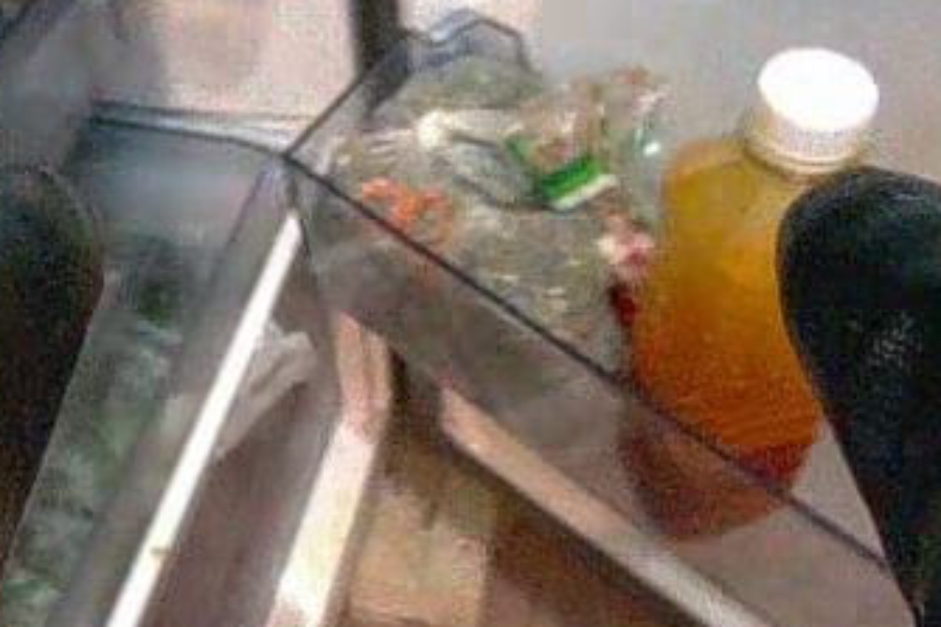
**The spot occupied by the orange juice bottle at (714, 364) is where the cap at (807, 119) needs to end up; what move in the camera's left/right, up/down and forward/back directions gets it there?**
0.6 centimeters left, 6.4 centimeters down and 5.1 centimeters forward

**Does the cap at (807, 119) have a width above 6 centimeters? Yes or no?**
no

